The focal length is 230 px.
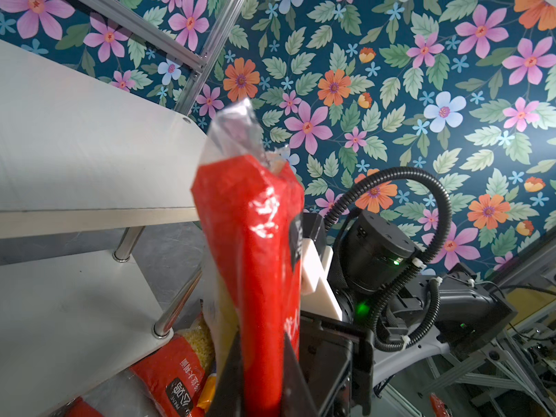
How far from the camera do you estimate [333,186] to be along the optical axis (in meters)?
0.713

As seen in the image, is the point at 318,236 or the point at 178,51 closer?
the point at 318,236

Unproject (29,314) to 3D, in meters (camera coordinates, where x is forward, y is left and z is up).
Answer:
(0.285, 0.329, -0.131)

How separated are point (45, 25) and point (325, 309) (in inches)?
23.09

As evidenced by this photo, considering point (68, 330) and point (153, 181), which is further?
point (68, 330)

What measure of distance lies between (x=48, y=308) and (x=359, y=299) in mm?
410

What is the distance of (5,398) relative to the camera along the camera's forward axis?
22.4 cm

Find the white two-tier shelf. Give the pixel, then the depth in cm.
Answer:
(34, 144), 12.8 cm

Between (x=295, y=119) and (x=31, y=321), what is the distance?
2.221 feet

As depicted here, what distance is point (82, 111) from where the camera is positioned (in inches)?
7.24

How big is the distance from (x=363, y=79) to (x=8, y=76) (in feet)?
2.225

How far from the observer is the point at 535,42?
0.550 m

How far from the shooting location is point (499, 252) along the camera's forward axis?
64.8 cm

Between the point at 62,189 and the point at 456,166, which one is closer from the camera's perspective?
the point at 62,189

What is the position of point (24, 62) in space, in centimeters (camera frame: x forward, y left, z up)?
(18.2, 21.2, 11.5)

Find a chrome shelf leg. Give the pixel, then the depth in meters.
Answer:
[178, 303], 0.348 meters

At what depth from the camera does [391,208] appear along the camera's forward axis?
2.254ft

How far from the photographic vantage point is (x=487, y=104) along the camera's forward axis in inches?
23.17

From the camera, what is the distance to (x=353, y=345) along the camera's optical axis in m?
0.174
